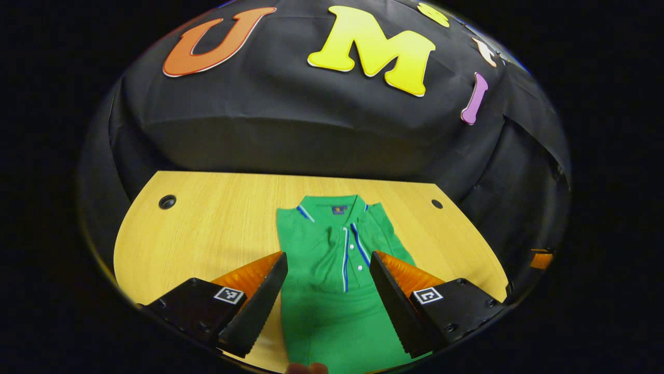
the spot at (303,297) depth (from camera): 193 millimeters
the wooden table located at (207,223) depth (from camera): 258 millimeters
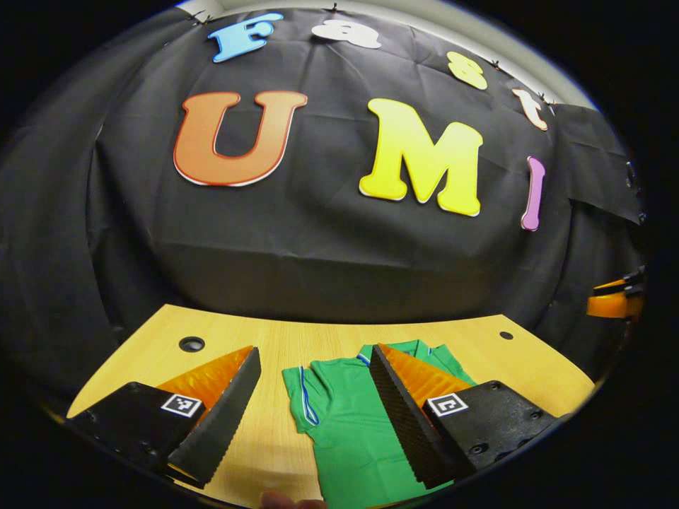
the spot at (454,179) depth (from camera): 484 millimeters
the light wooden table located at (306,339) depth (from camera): 439 millimeters
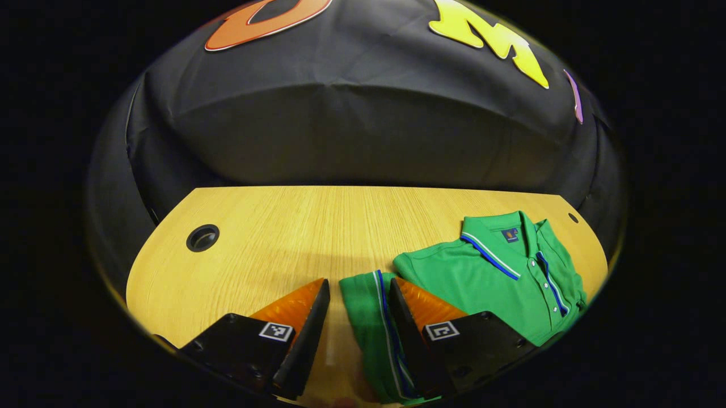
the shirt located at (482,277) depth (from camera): 143 millimeters
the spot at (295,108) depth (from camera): 204 millimeters
